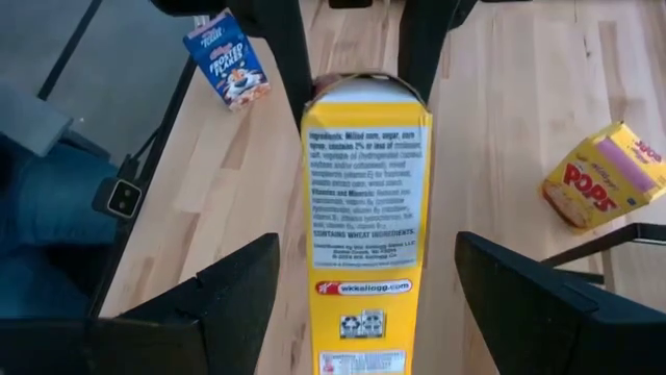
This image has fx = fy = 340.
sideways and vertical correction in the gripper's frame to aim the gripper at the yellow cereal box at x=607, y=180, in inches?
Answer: 9.5 inches right, then 1.9 inches down
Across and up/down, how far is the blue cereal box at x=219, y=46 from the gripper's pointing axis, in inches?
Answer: 6.5 inches left, then 2.9 inches up
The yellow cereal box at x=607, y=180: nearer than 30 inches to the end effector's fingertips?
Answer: Yes
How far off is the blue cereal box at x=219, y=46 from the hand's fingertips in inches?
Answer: 16.3 inches
